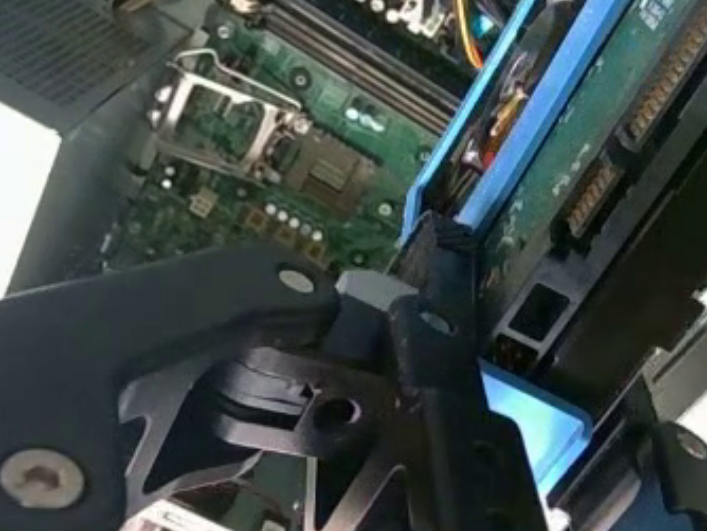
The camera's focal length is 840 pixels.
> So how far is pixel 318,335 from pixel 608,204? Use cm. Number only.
4.4
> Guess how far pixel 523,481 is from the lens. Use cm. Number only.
8.5
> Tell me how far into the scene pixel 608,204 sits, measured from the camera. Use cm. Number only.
11.4
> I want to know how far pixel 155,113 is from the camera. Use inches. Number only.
17.4
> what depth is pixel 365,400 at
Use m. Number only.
0.109
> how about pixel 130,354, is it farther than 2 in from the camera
yep
